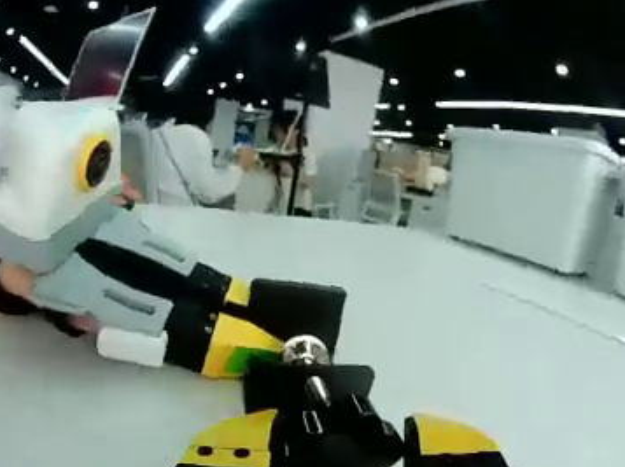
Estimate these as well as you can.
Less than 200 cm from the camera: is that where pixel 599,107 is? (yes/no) No
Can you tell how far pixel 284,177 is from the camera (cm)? 212.5 cm
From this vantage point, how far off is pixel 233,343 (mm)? 161 mm
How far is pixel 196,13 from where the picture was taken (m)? 3.680 m
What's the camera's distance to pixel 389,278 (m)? 0.427 m
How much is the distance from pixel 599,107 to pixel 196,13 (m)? 5.276 m
